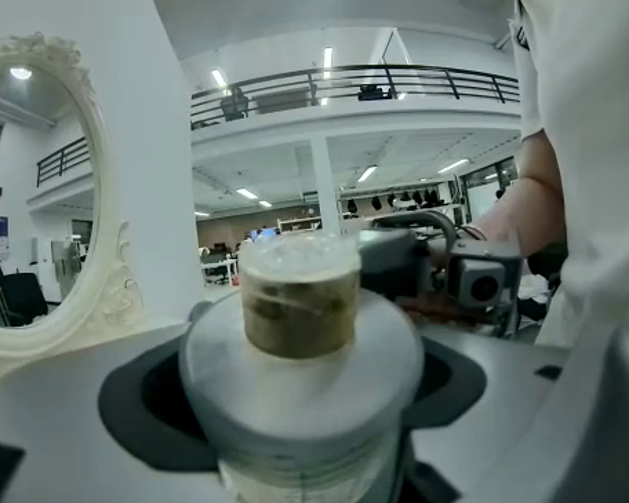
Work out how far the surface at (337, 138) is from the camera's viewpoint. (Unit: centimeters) 272.4 cm
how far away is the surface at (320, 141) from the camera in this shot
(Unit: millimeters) 2532 mm
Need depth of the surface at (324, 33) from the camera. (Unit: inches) 110.3 in
